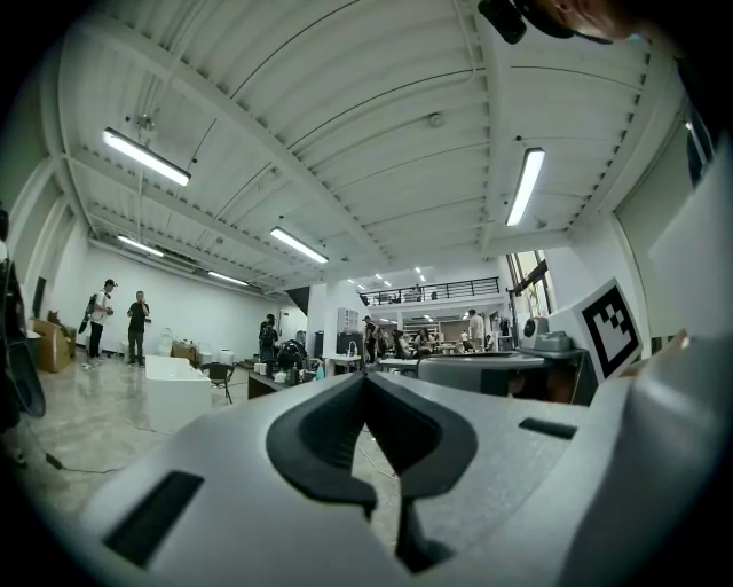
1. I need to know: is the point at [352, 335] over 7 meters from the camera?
no
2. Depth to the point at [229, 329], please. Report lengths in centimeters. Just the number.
400
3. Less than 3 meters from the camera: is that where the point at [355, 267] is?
no
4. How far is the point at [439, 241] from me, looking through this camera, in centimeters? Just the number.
302
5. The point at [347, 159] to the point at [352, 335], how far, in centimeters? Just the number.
354
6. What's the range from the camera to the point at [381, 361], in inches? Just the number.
122
